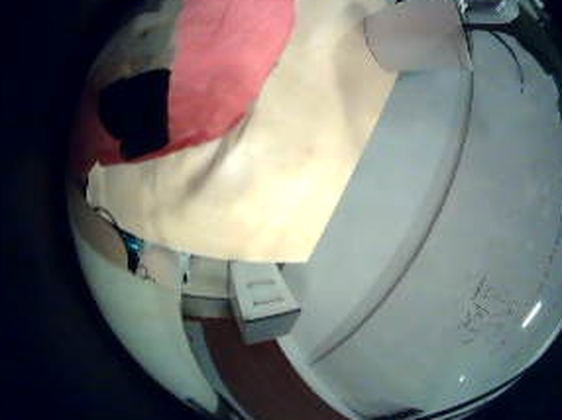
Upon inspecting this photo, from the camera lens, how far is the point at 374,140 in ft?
2.158

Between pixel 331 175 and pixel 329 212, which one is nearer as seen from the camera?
pixel 331 175

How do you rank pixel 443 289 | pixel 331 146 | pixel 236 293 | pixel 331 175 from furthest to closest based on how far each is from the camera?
pixel 236 293 → pixel 443 289 → pixel 331 175 → pixel 331 146

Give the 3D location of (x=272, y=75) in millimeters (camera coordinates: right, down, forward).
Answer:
(-30, -196, 170)

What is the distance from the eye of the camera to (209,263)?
1.189 meters

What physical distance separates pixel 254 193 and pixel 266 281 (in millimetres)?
994

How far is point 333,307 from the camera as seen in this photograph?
2.643 ft

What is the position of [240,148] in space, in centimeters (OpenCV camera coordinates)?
(-6.5, -9.0, 21.7)

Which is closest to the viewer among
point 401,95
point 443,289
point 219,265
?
point 443,289

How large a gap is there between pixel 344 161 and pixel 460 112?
73.8cm

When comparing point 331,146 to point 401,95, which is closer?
point 331,146

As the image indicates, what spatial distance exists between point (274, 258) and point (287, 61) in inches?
15.16

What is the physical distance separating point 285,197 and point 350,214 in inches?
24.31

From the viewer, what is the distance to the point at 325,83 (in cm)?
19.1

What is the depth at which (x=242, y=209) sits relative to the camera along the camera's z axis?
268 millimetres

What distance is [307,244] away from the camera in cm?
36.8

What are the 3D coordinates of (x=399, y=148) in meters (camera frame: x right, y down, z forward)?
(0.585, -0.299, 0.529)

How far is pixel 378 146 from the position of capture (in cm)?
63.7

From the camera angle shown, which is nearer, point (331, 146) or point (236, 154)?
point (236, 154)

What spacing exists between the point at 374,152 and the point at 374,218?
1.250 feet

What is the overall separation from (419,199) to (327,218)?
49.3cm

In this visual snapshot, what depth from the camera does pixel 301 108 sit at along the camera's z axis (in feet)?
0.682

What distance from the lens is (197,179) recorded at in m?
0.220
